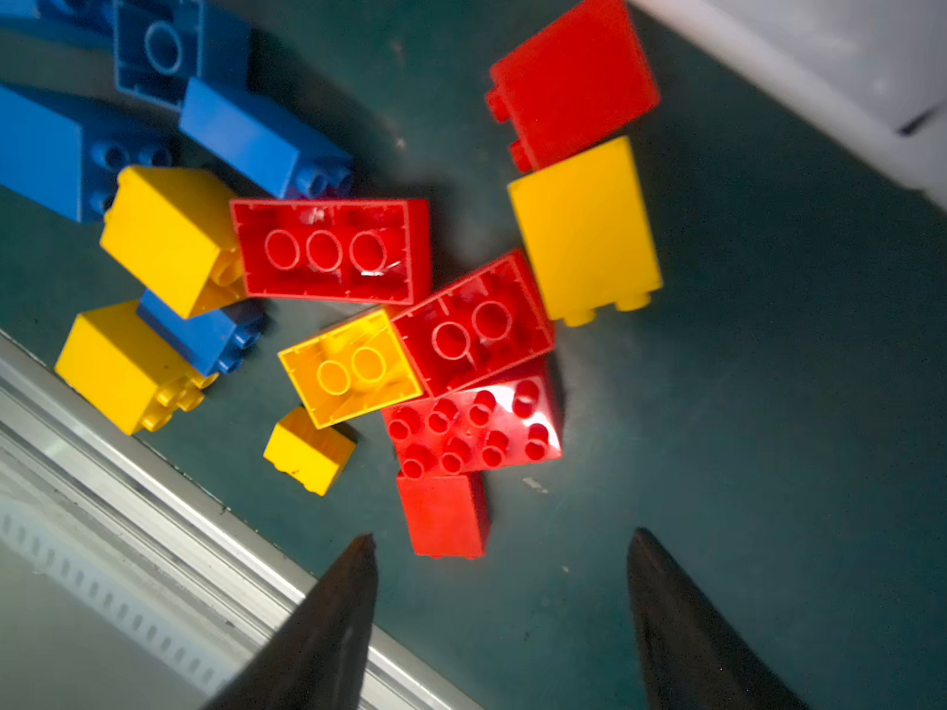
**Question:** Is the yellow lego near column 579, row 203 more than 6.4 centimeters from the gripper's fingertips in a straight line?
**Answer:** yes

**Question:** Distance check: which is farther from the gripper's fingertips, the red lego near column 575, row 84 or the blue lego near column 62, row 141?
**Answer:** blue lego

